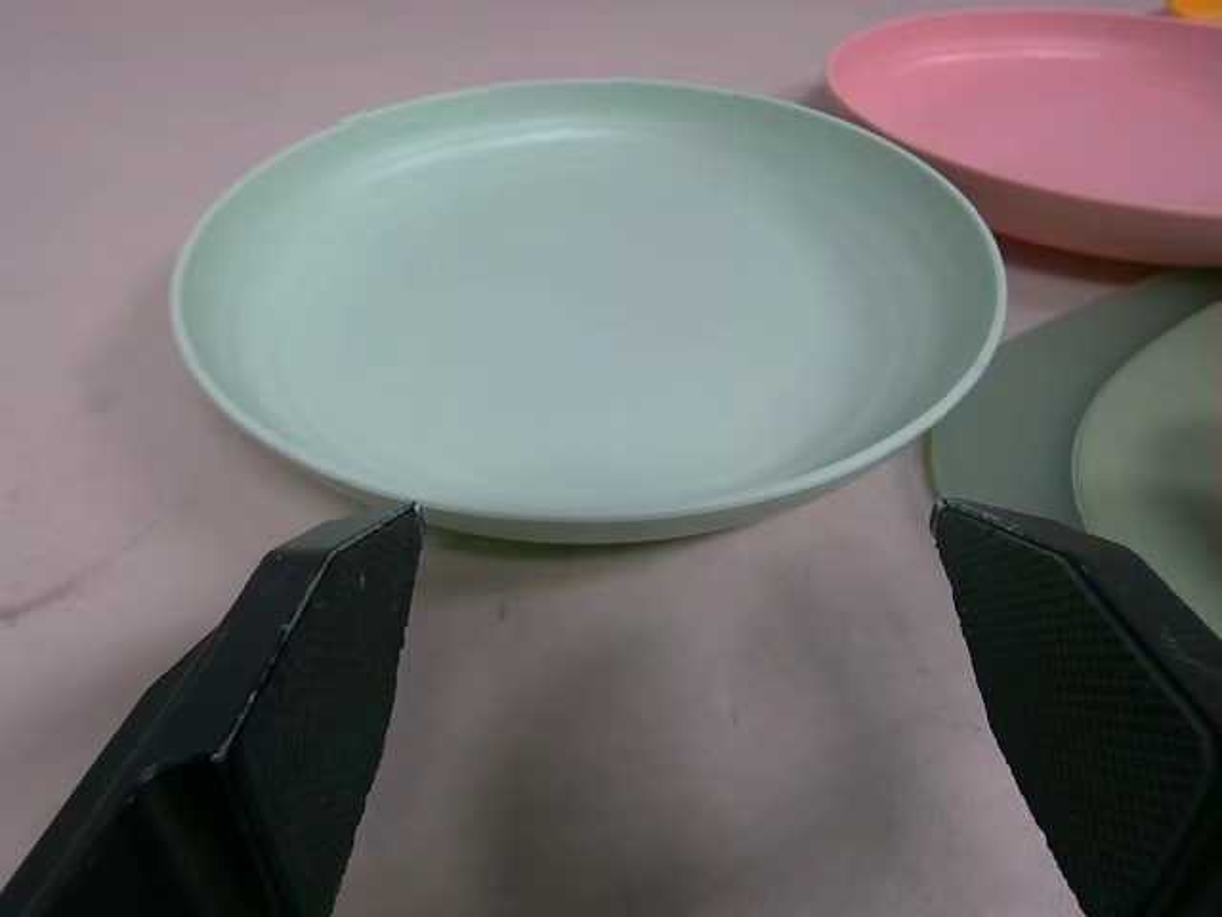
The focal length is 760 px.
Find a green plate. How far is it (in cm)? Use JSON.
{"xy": [571, 287], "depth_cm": 20.4}
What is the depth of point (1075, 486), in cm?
15.2
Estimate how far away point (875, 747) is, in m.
0.120
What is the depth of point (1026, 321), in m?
0.198
